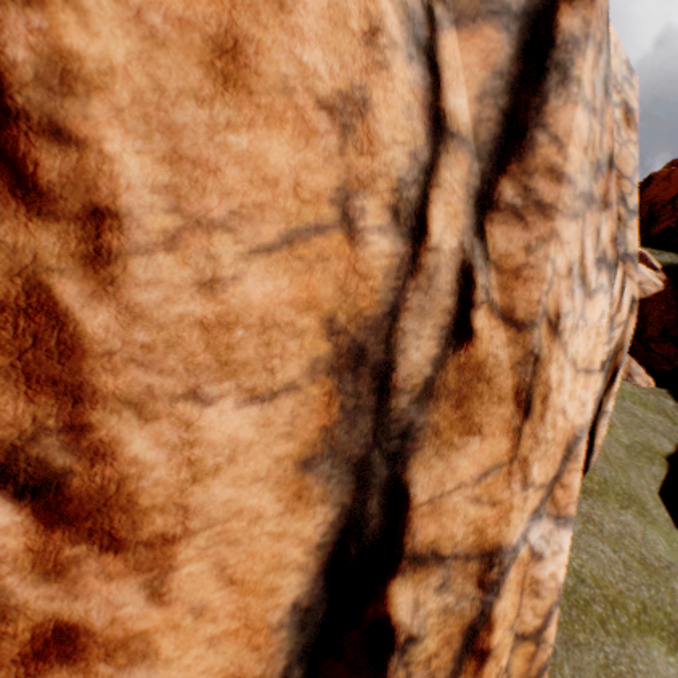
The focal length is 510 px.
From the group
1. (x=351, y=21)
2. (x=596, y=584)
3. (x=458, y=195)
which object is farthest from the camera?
(x=596, y=584)

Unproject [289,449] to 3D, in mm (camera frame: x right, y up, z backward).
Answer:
(-291, -686, -3207)

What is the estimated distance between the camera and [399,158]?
10.7 ft

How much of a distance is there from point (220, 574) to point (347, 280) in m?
1.94

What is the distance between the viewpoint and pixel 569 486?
5.04 meters

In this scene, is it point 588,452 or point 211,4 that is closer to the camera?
point 211,4

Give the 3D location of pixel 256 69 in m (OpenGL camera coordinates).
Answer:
(-0.41, 1.38, -2.71)

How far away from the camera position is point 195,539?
3026mm

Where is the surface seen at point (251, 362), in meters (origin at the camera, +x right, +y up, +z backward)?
(-0.49, -0.14, -2.99)

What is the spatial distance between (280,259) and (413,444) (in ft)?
5.43

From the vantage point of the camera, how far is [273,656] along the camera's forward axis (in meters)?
3.44

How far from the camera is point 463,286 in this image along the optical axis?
3.68m

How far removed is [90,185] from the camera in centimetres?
248

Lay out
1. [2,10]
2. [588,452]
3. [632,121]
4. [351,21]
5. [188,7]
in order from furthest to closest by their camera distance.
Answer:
[632,121] → [588,452] → [351,21] → [188,7] → [2,10]

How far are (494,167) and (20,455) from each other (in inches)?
137

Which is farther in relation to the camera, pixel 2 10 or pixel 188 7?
pixel 188 7

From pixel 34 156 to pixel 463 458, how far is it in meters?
3.28

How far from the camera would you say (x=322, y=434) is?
10.8 ft

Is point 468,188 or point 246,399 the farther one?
point 468,188

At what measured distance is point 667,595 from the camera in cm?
842

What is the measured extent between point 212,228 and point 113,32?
93 cm

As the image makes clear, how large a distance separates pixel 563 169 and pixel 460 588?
11.6 ft

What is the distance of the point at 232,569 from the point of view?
10.4ft
